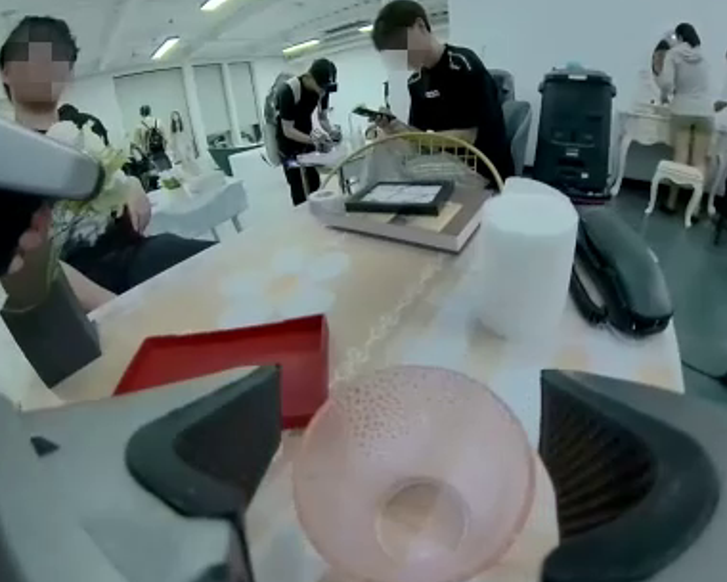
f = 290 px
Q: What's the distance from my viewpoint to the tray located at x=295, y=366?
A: roughly 24.4 cm
